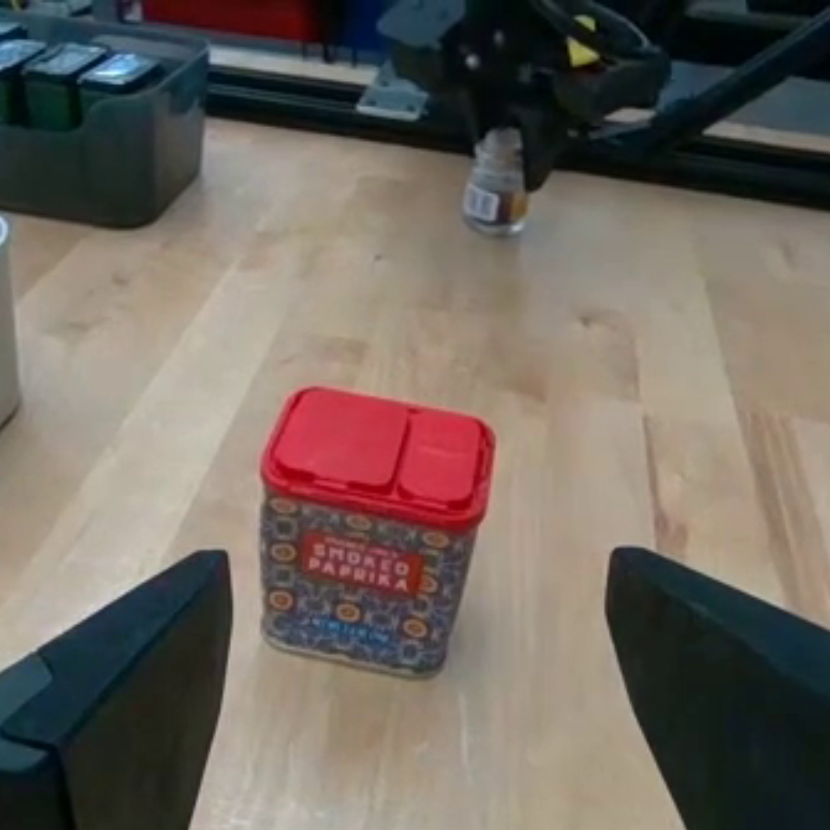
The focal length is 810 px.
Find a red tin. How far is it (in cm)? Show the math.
Pixel: (375, 526)
Endpoints: (262, 510), (471, 553)
Apparent size = sqrt((471 - 262)**2 + (553 - 510)**2) = 213 px
Actual size ~ 6.2 cm
Distance = focal length * actual size / apparent size = 810 * 6.2 / 213 = 23.6 cm
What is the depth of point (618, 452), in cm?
36.7
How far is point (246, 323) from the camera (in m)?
0.43
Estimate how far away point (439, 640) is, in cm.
25.9
